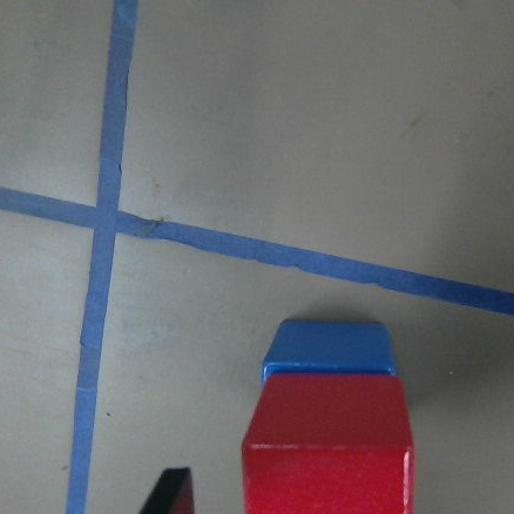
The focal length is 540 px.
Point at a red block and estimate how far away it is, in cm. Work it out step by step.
Position in the image: (329, 445)
Edges: (243, 468), (412, 468)
Apparent size = 412 − 243 = 169 px
Physical size ≈ 4.9 cm
Depth = focal length × physical size ÷ apparent size = 540 × 4.9 ÷ 169 = 15.7 cm
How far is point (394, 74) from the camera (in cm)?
21.9
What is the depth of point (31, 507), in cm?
28.2
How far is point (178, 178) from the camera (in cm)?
23.5
